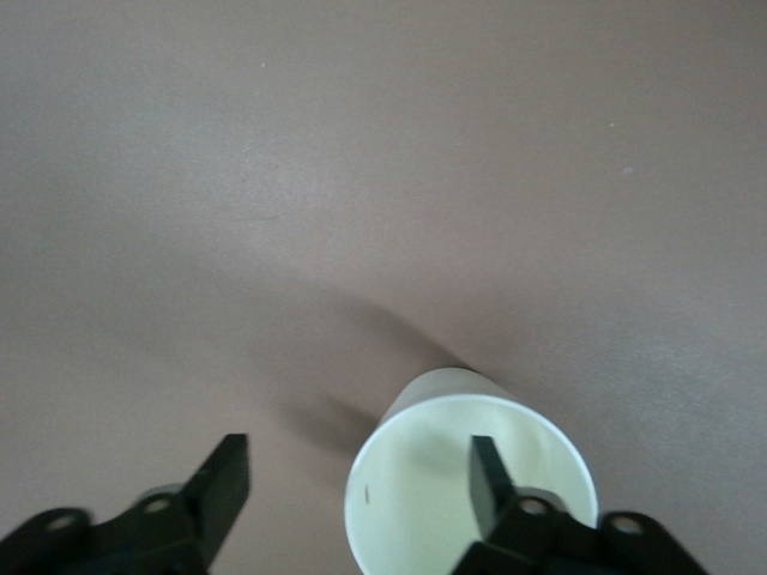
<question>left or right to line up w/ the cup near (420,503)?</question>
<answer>right</answer>
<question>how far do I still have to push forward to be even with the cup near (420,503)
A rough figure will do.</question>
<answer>4 cm</answer>
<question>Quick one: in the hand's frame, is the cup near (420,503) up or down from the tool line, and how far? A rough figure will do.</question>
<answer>down: 3 cm</answer>
